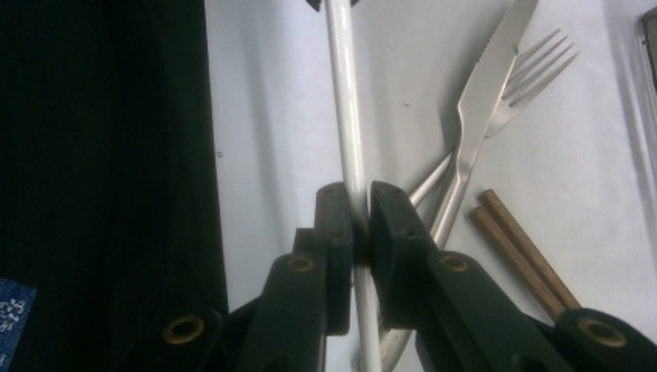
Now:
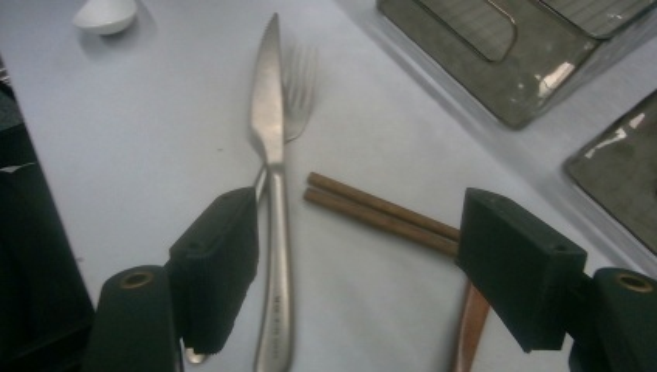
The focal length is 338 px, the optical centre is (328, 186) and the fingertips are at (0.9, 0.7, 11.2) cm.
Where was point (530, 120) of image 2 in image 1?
out of view
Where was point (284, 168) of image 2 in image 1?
[471, 171]
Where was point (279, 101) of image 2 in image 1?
[499, 91]
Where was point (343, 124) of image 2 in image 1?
[539, 148]
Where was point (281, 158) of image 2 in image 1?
[473, 160]
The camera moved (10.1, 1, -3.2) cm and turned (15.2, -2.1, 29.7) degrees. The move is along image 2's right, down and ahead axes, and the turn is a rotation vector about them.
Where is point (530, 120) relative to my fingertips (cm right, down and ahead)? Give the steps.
Same point in image 1: out of view, so can't triangulate
Depth ~ 21.2 cm
Right of the camera = (x - centre x) * depth / focal length = (530 - 328) * 21.2 / 338 = 12.7 cm
Down from the camera = (y - centre y) * depth / focal length = (120 - 186) * 21.2 / 338 = -4.1 cm
Offset = (right, down, depth) - fingertips = (12.7, -4.1, 21.2) - (0.9, 0.7, 11.2) = (11.8, -4.8, 10.0) cm
Between the fingers? no
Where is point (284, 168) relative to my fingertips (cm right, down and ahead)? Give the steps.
Same point in image 1: (471, 171)
Lens distortion: small
With the camera's turn undone = (471, 171) rotated by (-15.2, 2.1, -29.7) degrees = (481, 184)
Shift in x = 481 - 284 = 197 px
Pixels from centre = 481 - 328 = 153 px
Depth = (focal length * move right - pixels from centre * move ahead) / shift = (338 * 10.1 - 153 * (-3.2)) / 197 = (3413.8 - (-489.6)) / 197 = 3903.4 / 197 = 19.8 cm
Right of the camera = (x - centre x) * depth / focal length = (284 - 328) * 19.8 / 338 = -2.6 cm
Down from the camera = (y - centre y) * depth / focal length = (168 - 186) * 19.8 / 338 = -1.1 cm
Offset = (right, down, depth) - fingertips = (-2.6, -1.1, 19.8) - (0.9, 0.7, 11.2) = (-3.5, -1.8, 8.6) cm
Between the fingers? no
